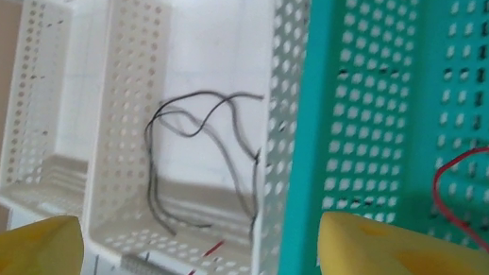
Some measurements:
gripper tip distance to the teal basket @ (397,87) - 0.206 m.
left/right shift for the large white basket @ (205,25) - 0.012 m to the right.
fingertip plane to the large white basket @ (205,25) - 0.336 m.
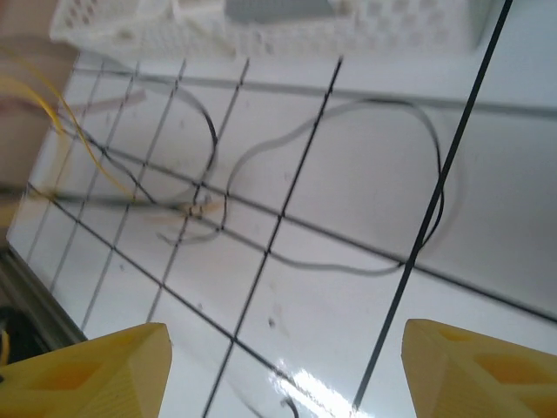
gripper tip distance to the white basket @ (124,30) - 0.333 m.
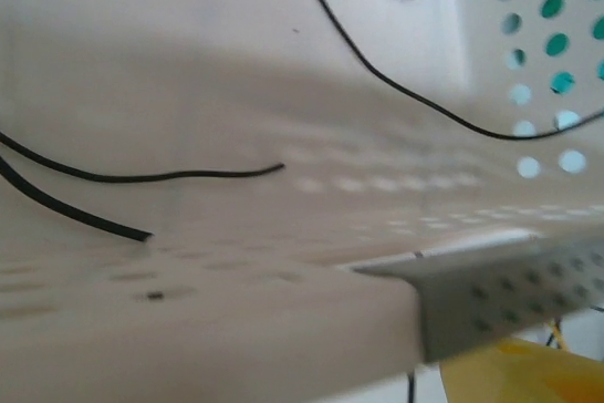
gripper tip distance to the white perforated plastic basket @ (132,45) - 0.087 m.
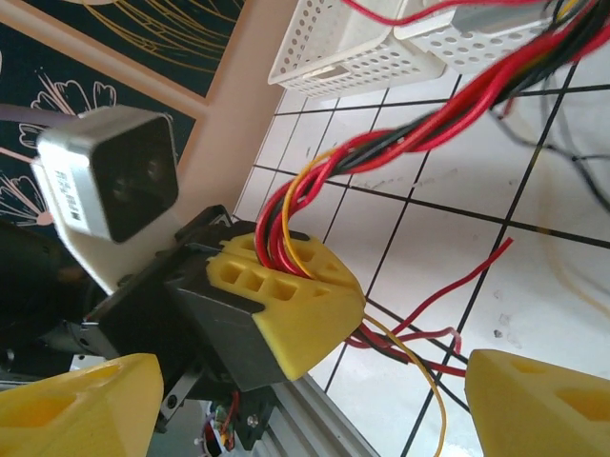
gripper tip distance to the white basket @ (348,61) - 0.356 m.
